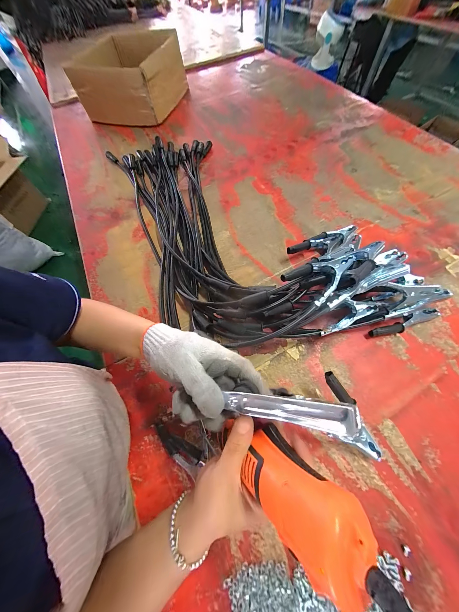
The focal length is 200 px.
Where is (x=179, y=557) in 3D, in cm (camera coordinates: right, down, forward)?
(-4.5, 22.6, 17.7)

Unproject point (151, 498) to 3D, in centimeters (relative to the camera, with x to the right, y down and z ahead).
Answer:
(-12.6, 31.2, 31.9)

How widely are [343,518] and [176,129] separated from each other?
1201 mm

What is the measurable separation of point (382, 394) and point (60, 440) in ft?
1.55

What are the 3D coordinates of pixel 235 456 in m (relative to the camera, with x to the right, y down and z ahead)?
(0.005, 0.130, 0.171)

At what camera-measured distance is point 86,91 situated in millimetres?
830

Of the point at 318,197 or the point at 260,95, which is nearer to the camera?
the point at 318,197

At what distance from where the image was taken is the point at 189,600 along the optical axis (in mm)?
267

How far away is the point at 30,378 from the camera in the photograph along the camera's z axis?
0.614 feet

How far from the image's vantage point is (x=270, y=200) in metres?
0.61

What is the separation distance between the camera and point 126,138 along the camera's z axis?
0.86 meters

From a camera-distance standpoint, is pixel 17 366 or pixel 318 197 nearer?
pixel 17 366

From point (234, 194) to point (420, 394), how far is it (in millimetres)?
678

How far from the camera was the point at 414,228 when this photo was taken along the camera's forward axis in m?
0.53

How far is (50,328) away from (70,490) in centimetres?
18.1

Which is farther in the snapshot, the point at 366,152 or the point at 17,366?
the point at 366,152

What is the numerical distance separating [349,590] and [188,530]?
5.73 inches

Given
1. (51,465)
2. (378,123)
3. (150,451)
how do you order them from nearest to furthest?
(51,465) → (150,451) → (378,123)

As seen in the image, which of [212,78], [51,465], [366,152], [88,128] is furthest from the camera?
[212,78]

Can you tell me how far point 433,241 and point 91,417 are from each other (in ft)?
2.59

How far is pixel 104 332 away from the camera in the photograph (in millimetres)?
291

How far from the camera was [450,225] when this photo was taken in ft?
1.74

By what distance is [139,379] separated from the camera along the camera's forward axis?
0.40m
